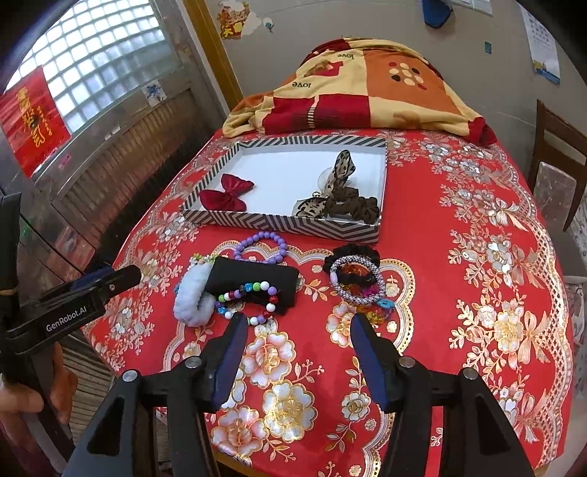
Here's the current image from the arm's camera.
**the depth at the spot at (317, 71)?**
It's about 0.513 m away.

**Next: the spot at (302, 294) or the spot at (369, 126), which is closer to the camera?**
It looks like the spot at (302, 294) is nearer.

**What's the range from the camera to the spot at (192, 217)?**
0.362 m.

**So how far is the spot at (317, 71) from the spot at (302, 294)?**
That's roughly 0.671 m.

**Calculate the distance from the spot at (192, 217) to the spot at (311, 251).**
Roughly 0.223 m in a straight line.

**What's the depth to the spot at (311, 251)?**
Roughly 0.287 m from the viewpoint.

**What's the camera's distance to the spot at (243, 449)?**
I'd estimate 0.168 m.

